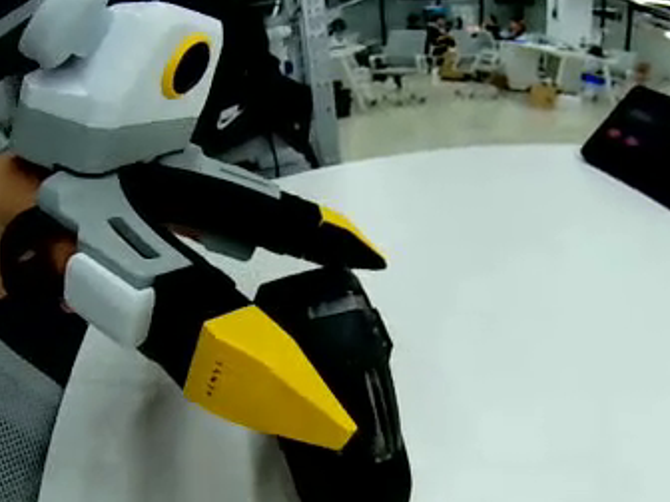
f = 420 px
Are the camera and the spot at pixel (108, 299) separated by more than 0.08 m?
yes
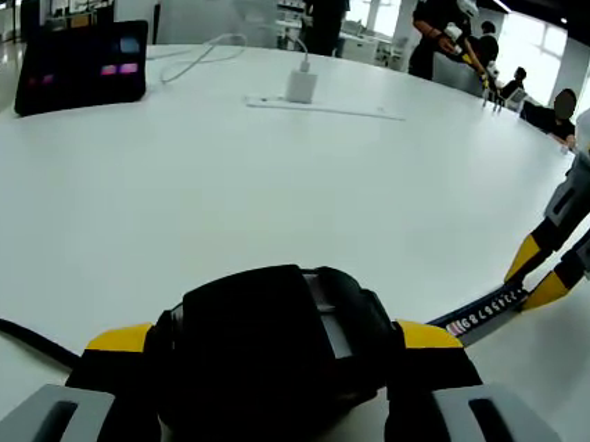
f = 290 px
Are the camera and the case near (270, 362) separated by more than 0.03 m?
yes
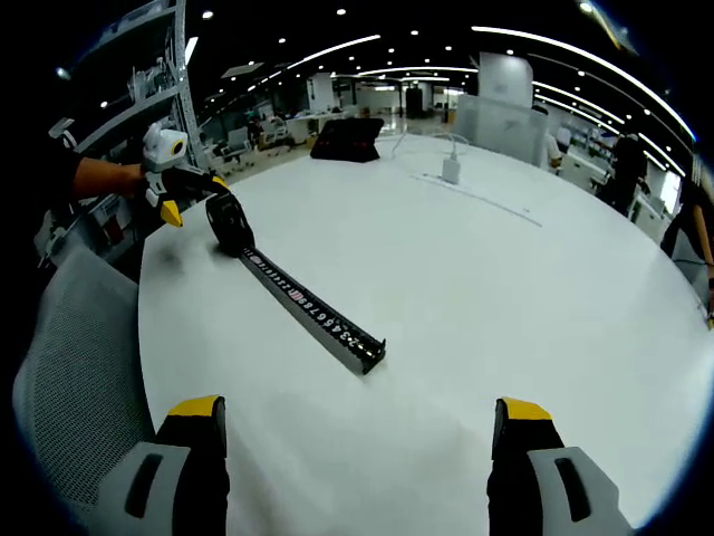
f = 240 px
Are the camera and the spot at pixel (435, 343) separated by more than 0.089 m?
yes
